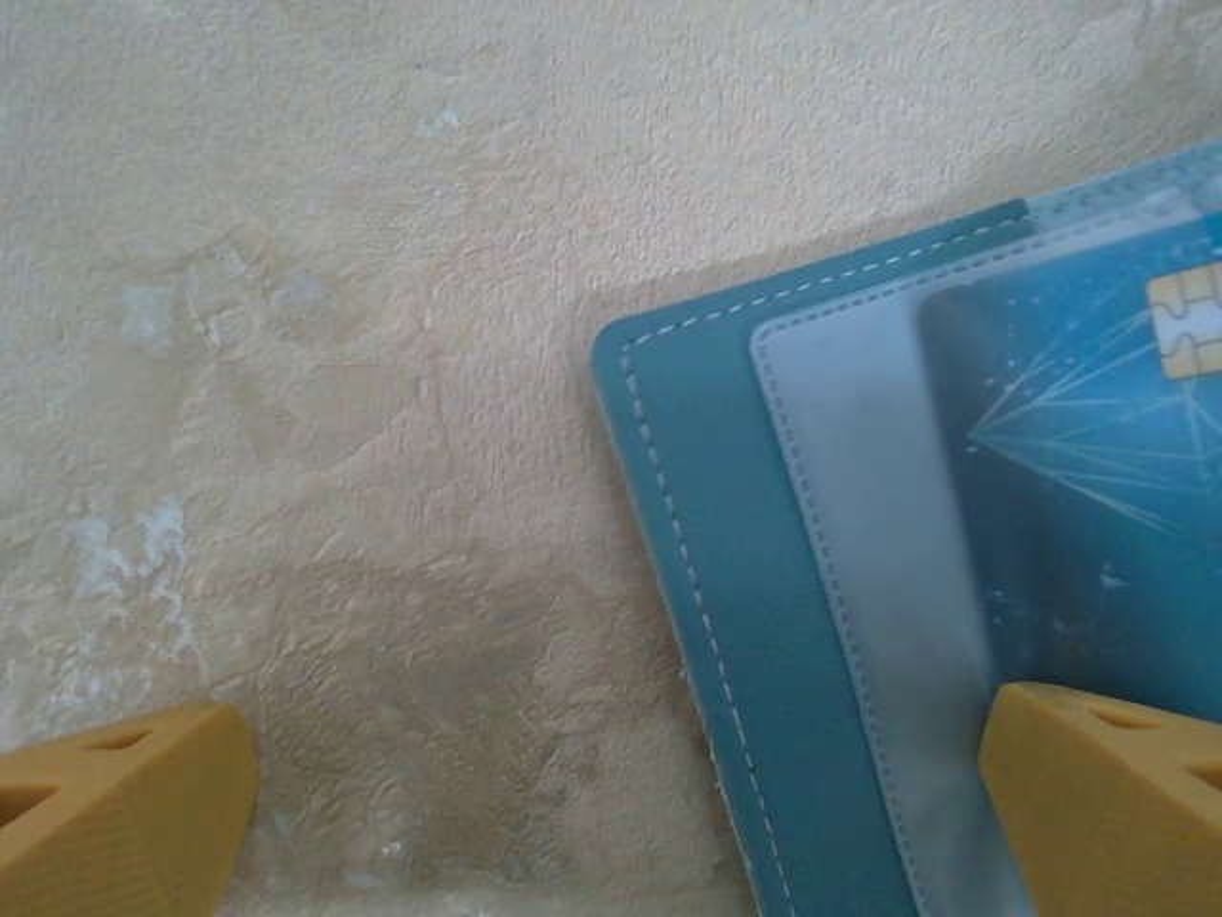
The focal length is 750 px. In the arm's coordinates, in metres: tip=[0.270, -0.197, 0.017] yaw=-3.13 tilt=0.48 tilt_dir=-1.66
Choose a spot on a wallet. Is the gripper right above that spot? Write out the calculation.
Wallet: at (923, 457)
Going straight down, the gripper lands at: (608, 717)
Gap right in the picture ≈ 0.035 m
Gap up in the picture ≈ 0.034 m
Picture right, in the arm's axes = (cos(yaw), sin(yaw)) = (cos(-3.13), sin(-3.13)) = (-1.000, -0.012)
Picture up, in the arm's axes = (-sin(yaw), cos(yaw)) = (0.012, -1.000)
Move = gap right × picture right + gap up × picture up = 0.035 × (-1.000, -0.012) + 0.034 × (0.012, -1.000) = (-0.035, -0.034) m
Goal = tip + move = (0.270, -0.197) + (-0.035, -0.034) = (0.235, -0.231) m
Length of the move = √((-0.035)² + (-0.034)²) = 0.049 m
Lined up (within 0.02 m)? 0.049 ≥ 0.02, so no
